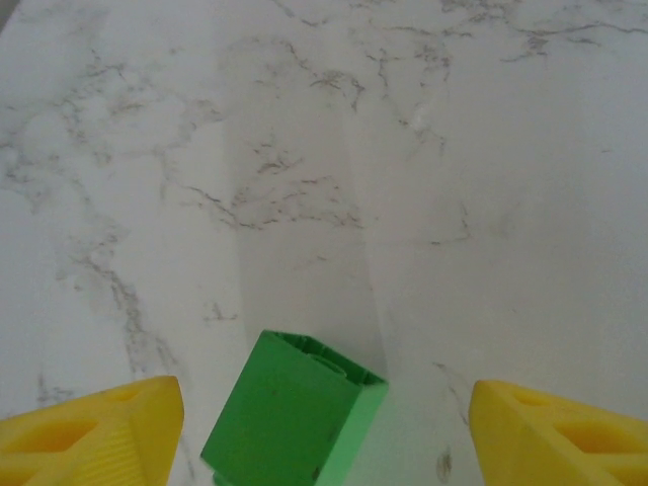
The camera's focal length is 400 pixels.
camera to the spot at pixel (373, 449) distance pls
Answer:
0.12 m
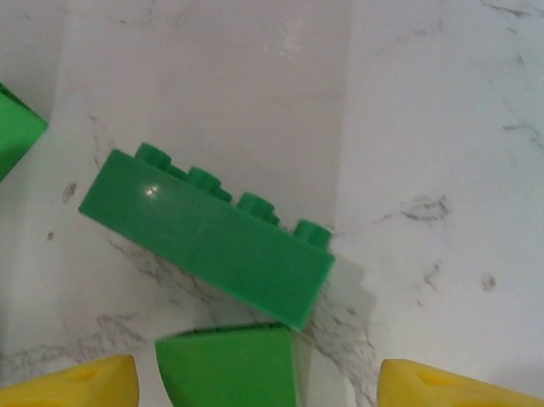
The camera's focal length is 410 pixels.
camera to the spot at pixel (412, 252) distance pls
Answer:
0.12 m
